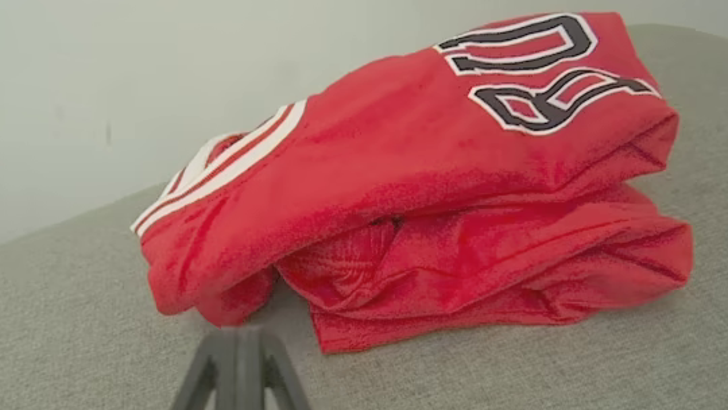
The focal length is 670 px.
Q: What's the range from the camera to the spot at pixel 399,298 in cm?
A: 24.4
Q: What's the range from the camera to the spot at pixel 455,209 in cm?
A: 25.2
Q: What's the range from the camera to the spot at pixel 268,143 in cm?
A: 27.3
Q: What's the range from the camera to the spot at pixel 64,232 in cm?
A: 42.0
Q: What's the range from the camera to the spot at pixel 703,381 in cm?
A: 22.3
Q: What's the range from the camera to the spot at pixel 696,290 in cm?
A: 25.7
Q: Tell me how far into the scene the spot at pixel 448,211 sits, measured from the camera. Measure in cm.
A: 25.1
